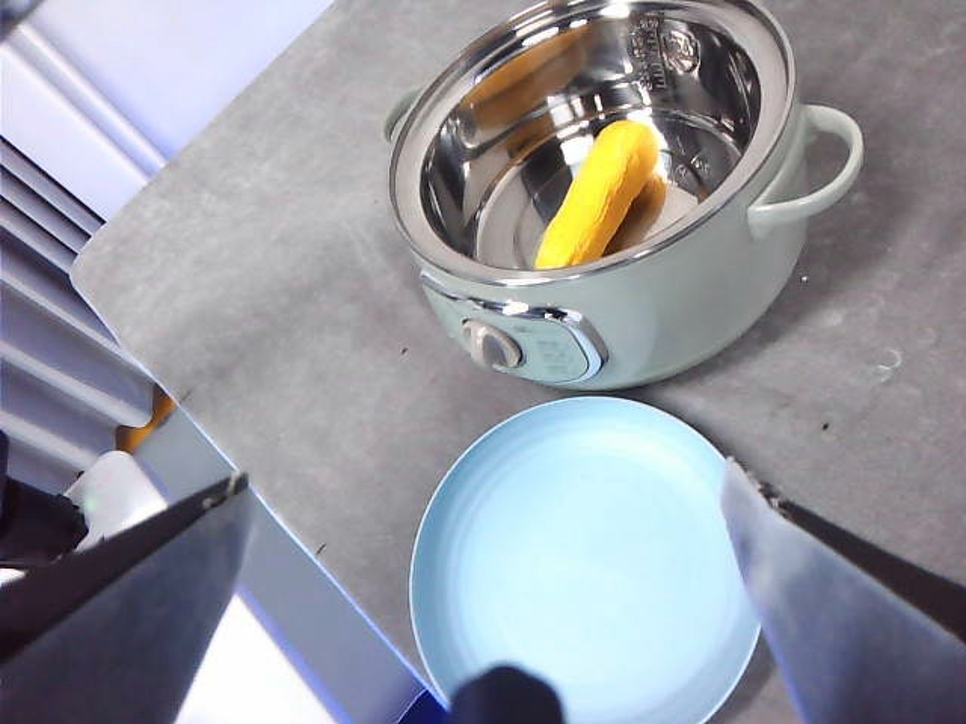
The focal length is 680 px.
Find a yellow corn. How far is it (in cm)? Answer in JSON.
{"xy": [615, 172], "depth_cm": 42.0}
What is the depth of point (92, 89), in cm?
128.5
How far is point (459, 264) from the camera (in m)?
0.375
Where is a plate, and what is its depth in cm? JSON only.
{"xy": [575, 564], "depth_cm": 39.3}
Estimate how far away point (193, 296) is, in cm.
66.7
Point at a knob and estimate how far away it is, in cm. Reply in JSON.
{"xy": [491, 347], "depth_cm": 39.1}
